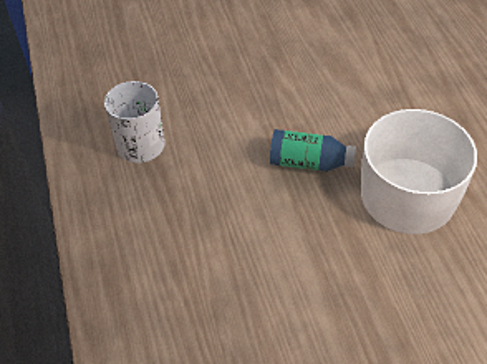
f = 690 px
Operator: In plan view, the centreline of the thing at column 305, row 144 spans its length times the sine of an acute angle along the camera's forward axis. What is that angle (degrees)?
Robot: 11
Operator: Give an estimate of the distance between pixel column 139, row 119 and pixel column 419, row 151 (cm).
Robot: 40
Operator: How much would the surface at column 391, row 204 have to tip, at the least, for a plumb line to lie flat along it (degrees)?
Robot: 3
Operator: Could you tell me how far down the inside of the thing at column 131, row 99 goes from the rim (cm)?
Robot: 9
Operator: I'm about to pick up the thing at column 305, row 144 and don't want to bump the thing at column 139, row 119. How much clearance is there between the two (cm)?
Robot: 16
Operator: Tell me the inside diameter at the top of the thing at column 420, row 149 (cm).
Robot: 14
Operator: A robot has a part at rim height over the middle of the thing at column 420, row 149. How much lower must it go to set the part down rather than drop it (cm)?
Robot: 10
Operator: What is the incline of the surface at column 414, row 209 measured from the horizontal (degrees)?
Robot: 88
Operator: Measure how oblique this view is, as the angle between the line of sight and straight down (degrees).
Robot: 38
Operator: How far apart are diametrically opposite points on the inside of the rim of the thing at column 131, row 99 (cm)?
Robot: 7
